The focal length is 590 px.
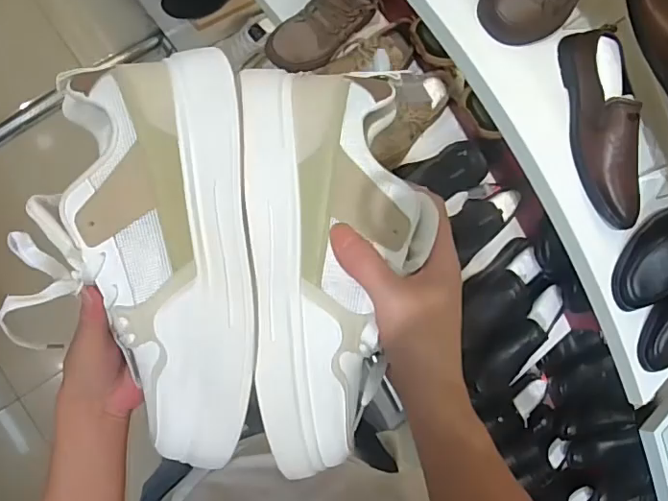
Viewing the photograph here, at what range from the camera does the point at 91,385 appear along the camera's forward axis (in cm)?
37.3

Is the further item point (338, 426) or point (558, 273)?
point (558, 273)

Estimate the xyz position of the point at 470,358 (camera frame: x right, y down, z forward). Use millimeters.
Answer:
(243, 177, 995)

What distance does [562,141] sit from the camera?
2.417 feet

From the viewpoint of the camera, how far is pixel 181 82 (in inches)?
14.06

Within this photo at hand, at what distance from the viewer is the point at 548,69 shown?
0.751 metres

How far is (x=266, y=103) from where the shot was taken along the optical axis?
0.379 m

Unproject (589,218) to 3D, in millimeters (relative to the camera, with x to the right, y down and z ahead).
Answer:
(340, -47, 724)

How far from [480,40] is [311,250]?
1.656 feet

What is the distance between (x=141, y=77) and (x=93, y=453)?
26.4 centimetres

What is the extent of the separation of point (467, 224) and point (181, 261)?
0.785 m

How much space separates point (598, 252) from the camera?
72.7 cm

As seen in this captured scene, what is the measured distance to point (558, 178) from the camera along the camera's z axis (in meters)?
0.724

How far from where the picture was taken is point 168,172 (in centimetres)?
34.6

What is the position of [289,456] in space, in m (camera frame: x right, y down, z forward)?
(-0.024, 0.127, 0.354)

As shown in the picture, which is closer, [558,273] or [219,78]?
[219,78]

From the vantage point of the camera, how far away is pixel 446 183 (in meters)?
1.001

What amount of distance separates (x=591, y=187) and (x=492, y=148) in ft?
1.305

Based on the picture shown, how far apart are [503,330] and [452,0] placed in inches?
21.40

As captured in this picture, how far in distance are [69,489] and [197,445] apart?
124mm
